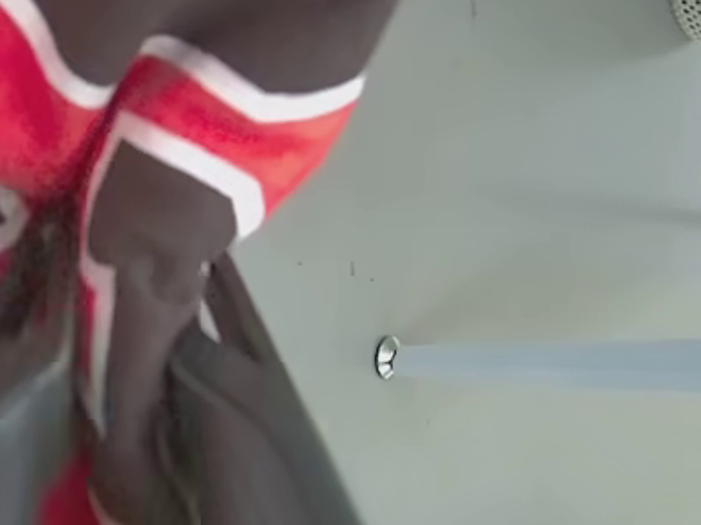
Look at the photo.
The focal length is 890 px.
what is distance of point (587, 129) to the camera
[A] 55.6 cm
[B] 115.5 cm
[B]
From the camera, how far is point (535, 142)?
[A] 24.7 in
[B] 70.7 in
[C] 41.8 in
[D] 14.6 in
[C]
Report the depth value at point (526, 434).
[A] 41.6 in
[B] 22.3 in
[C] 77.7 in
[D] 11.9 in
[A]
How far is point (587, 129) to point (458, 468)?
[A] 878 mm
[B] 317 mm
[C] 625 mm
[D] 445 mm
[D]
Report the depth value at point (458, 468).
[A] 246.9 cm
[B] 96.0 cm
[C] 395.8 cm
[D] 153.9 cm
[B]
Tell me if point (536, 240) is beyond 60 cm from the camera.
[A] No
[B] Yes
[B]
